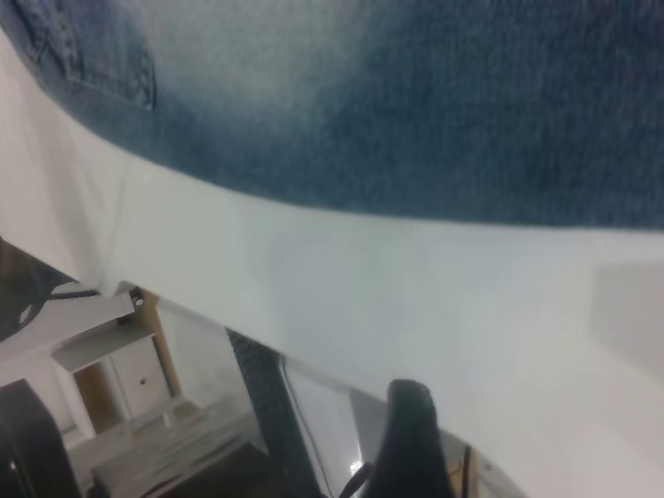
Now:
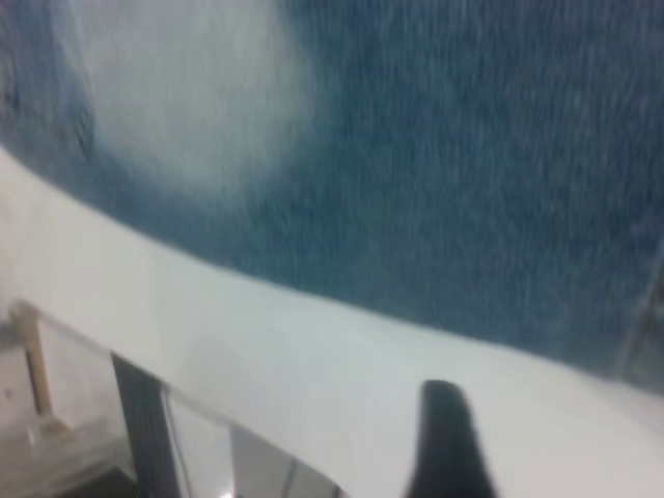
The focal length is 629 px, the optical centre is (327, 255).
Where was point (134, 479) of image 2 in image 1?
[265, 453]
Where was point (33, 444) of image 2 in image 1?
[169, 425]
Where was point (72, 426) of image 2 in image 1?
[202, 406]
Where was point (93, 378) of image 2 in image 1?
[215, 357]
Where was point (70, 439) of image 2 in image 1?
[201, 418]
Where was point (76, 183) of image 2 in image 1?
[149, 141]
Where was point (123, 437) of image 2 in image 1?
[250, 412]
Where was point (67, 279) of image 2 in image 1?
[160, 250]
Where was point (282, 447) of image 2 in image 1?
hidden
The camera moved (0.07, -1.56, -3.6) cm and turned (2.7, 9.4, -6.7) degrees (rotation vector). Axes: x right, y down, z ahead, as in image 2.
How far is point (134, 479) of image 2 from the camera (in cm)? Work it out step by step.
Same point in image 1: (265, 453)
Lens distortion: small
With the camera's turn undone = (265, 453) rotated by (-2.7, -9.4, 6.7) degrees = (130, 478)
Parallax in x = 130 - 134 = -4 px, too small to triangulate
Depth by eye ~ 119.3 cm
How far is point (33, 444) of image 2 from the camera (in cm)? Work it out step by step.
Same point in image 1: (169, 425)
Lens distortion: small
With the camera's turn undone = (169, 425) rotated by (-2.7, -9.4, 6.7) degrees = (28, 441)
Parallax in x = 28 - 33 = -5 px, too small to triangulate
Depth by eye ~ 133.2 cm
